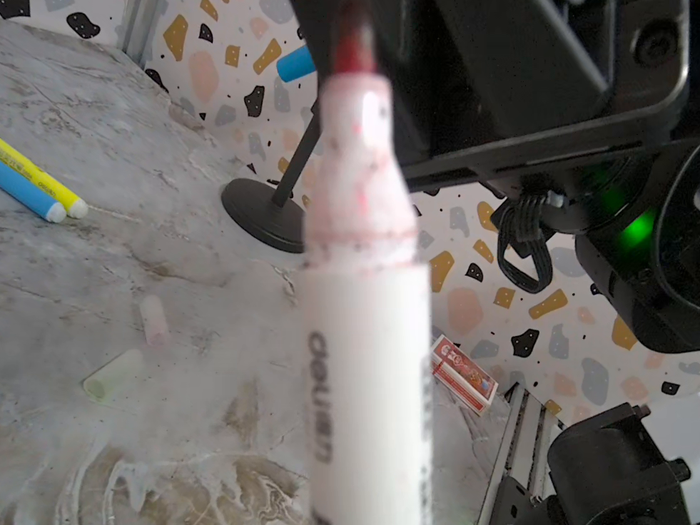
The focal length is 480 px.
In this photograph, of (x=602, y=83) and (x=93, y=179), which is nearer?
(x=602, y=83)

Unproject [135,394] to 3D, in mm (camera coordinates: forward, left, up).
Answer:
(305, 134, -80)

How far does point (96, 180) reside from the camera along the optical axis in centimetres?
46.6

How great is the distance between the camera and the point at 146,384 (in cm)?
31.6

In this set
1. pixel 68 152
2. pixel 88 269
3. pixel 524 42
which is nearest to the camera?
pixel 524 42

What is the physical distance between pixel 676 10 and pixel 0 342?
0.34 metres

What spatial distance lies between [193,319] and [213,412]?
0.293 feet

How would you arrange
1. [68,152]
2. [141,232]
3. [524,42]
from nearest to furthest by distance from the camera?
[524,42] < [141,232] < [68,152]

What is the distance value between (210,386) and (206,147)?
0.39m

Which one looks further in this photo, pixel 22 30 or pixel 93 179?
pixel 22 30

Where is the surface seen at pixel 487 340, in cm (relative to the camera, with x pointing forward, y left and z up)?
(65.3, -19.4, -10.6)

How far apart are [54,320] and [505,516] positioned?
0.37 metres

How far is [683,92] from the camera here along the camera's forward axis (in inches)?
3.62

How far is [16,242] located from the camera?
356 mm

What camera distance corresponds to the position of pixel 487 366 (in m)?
0.66

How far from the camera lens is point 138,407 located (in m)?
0.30

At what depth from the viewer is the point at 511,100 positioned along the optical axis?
0.321 feet

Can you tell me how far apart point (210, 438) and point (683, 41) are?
11.86 inches

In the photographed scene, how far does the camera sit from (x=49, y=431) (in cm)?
25.9

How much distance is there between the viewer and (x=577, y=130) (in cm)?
9.8

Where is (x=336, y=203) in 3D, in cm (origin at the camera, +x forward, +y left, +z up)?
(5.4, 0.1, 0.5)

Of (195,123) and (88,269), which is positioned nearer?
(88,269)

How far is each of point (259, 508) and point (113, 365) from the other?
0.13m
